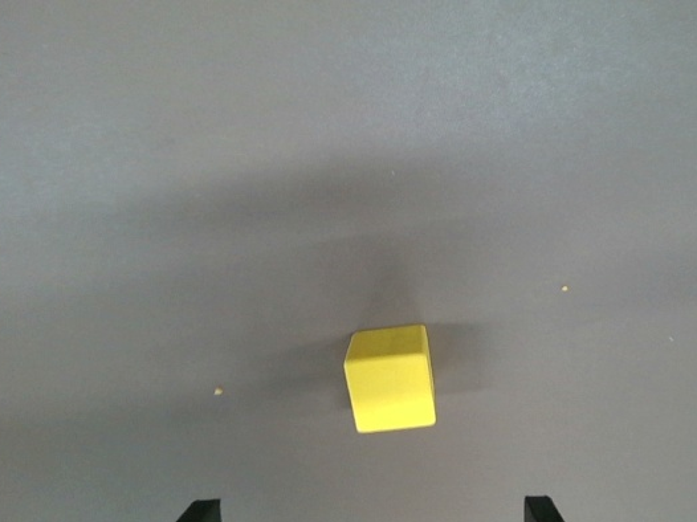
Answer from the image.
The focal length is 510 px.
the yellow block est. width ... 5cm.
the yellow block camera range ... 31cm.
